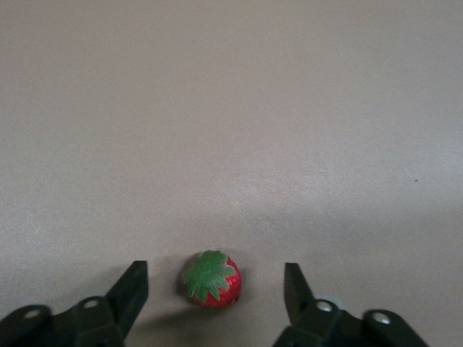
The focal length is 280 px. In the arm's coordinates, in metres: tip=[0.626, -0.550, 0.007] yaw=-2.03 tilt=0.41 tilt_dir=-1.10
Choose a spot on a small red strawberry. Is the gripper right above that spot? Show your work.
Small red strawberry: pixel (213, 281)
Spot straight below the gripper: (216, 282)
Gap right in the image ≈ -0.004 m
Gap up in the image ≈ 0.002 m
Image right, in the arm's axes = (cos(yaw), sin(yaw)) = (cos(-2.03), sin(-2.03)) = (-0.443, -0.896)
Image up, in the arm's axes = (-sin(yaw), cos(yaw)) = (0.896, -0.443)
Move = gap right · image right + gap up · image up = -0.004 · (-0.443, -0.896) + 0.002 · (0.896, -0.443) = (0.004, 0.003) m
New position = tip + move = (0.626, -0.550) + (0.004, 0.003) = (0.630, -0.547) m
Length of the move = √(0.004² + 0.003²) = 0.005 m
Lined up (within 0.02 m)? 0.005 < 0.02, so yes
